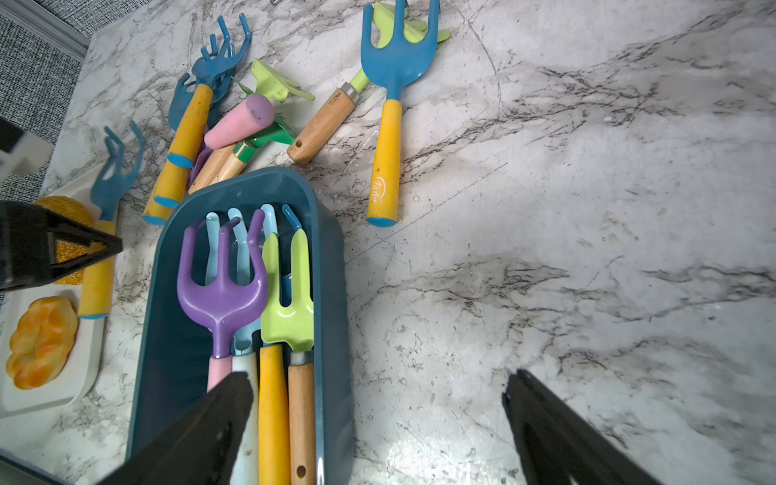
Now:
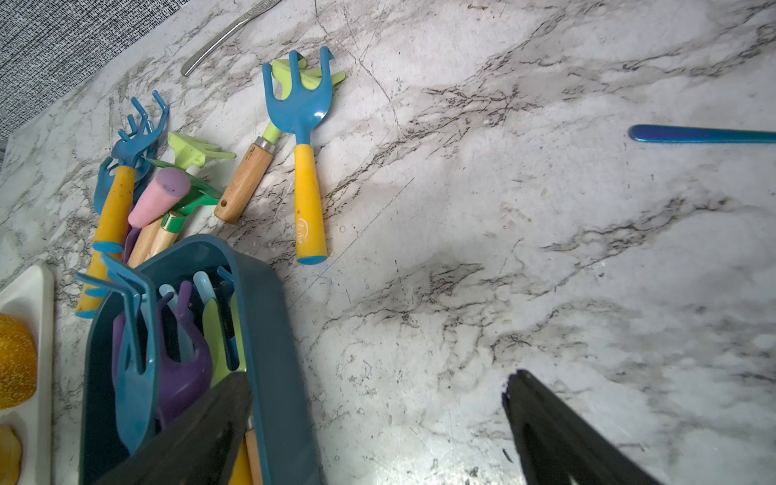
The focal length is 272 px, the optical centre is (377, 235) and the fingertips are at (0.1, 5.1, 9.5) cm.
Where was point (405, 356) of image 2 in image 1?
[460, 341]
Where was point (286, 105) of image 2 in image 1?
[382, 54]
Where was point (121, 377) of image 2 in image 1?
[186, 286]
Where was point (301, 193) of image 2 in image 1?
[384, 151]
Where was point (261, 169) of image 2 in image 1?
[341, 117]
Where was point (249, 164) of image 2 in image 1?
[331, 109]
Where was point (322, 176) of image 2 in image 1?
[404, 138]
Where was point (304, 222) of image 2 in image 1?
[383, 181]
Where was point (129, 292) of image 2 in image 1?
[202, 208]
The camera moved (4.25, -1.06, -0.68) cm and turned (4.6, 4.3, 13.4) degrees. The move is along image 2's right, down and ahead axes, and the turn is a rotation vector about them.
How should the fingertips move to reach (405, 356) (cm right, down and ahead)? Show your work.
Match in image 1: (460, 341)
Lens distortion: small
Without the rotation = (460, 341) rotated by (-4.6, -4.3, -13.4) degrees = (465, 344)
Shift in x = 465 - 405 = 60 px
Pixels from centre = 465 - 377 = 88 px
Depth = (focal length * move right - pixels from centre * move ahead) / shift = (272 * 4.25 - 88 * (-0.68)) / 60 = (1156 - (-59.84)) / 60 = 1215.84 / 60 = 20.3 cm
Right of the camera ≈ 2.0 cm
Down from the camera ≈ 8.4 cm
From the fingertips = (right, down, depth) - fingertips = (2.0, 8.4, 20.3) - (0.1, 5.1, 9.5) = (1.9, 3.3, 10.8) cm
Between the fingers? no
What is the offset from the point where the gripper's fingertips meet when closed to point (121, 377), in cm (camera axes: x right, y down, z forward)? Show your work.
Match in image 1: (186, 286)
Lens distortion: small
Without the rotation = (186, 286) rotated by (-4.6, -4.3, -13.4) degrees = (170, 362)
Shift in x = 170 - 121 = 49 px
Pixels from centre = 170 - 377 = -207 px
Depth = (focal length * move right - pixels from centre * move ahead) / shift = (272 * 4.25 - (-207) * (-0.68)) / 49 = (1156 - 140.76) / 49 = 1015.24 / 49 = 20.7 cm
Right of the camera ≈ -19.5 cm
Down from the camera ≈ 10.2 cm
From the fingertips = (right, down, depth) - fingertips = (-19.5, 10.2, 20.7) - (0.1, 5.1, 9.5) = (-19.6, 5.1, 11.2) cm
Between the fingers? no
